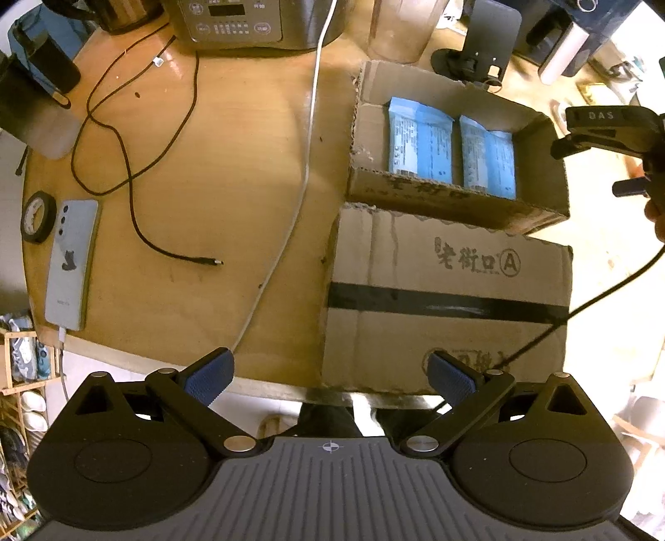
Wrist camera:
What's the depth of the spot at pixel <578, 363> in this frame? In metres, please. 0.296
How far into the scene is the spot at pixel <95, 249>, counting from the camera? In metres, please. 0.276
distance camera the closed cardboard carton at <444, 271>
In metres, please. 0.208
I wonder if the spot at pixel <190, 428> is further away from the camera than the spot at pixel <280, 177>. Write 1 for yes and 0 for no. 0
How far from the camera would you say the spot at pixel <566, 222> is? In metres, please. 0.310
If you stretched a string from the closed cardboard carton at <444, 271> straight to the spot at pixel <186, 144>, how long would it be? In metres, please. 0.291
What is the depth value of the spot at pixel <218, 194>? In metres, please. 0.288
Checking: how far is the spot at pixel <566, 222> from the spot at pixel <578, 363>? In metres, please. 0.186
